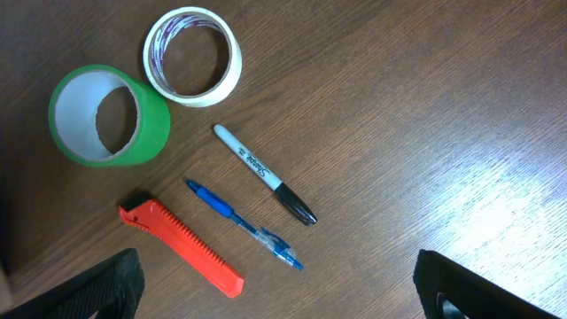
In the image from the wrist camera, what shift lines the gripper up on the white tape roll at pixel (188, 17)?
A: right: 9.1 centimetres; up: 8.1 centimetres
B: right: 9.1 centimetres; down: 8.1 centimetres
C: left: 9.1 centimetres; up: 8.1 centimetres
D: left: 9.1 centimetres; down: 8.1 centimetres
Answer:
C
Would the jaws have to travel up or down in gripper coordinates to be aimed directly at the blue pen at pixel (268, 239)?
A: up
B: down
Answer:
B
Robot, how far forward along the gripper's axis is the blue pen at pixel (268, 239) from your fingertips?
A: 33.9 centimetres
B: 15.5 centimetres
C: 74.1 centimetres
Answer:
B
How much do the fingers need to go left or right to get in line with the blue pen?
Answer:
left: 1.3 centimetres
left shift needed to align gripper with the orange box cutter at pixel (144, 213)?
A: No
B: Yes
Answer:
B
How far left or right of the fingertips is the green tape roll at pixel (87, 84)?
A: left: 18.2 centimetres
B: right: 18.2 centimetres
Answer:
A
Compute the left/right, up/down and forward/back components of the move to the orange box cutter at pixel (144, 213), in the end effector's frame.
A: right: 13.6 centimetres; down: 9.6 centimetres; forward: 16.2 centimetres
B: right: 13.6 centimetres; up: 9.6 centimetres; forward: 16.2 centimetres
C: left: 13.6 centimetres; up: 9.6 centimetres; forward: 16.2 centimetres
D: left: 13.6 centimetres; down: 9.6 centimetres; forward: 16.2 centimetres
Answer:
D
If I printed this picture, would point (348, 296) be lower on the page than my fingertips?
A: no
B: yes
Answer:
B
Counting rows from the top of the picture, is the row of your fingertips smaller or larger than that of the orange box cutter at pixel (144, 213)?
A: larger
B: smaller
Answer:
A
